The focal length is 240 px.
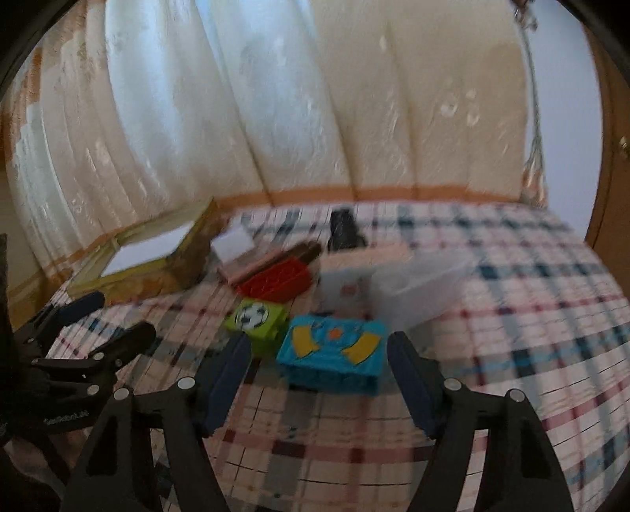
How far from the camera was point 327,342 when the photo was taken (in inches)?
5.62

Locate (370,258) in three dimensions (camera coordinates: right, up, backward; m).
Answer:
(0.040, 0.010, -0.183)

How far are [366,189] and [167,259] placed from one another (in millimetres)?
305

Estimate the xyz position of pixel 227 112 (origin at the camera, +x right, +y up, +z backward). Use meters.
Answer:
(-0.142, 0.251, -0.302)

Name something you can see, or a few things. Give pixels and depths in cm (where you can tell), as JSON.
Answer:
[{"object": "checked tablecloth", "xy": [532, 315]}, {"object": "soccer ball", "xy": [258, 319], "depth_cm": 16.7}, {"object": "blue block", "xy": [333, 358], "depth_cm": 13.2}, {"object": "red block", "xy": [278, 278], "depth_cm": 21.8}]

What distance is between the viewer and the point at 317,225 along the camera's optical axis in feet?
1.089

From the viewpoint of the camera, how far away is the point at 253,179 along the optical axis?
385 mm

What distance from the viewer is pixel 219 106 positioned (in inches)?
11.45

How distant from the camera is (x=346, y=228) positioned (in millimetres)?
231

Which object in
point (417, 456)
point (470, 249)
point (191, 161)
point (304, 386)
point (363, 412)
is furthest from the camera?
point (191, 161)

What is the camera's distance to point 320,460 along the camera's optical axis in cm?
10.9

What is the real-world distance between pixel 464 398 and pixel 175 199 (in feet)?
1.795

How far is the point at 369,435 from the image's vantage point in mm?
118

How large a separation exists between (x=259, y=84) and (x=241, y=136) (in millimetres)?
94

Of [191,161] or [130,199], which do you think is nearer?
[191,161]

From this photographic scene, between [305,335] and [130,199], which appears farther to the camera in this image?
[130,199]

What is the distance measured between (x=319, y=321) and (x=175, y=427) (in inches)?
4.51

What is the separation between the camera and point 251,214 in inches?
15.46
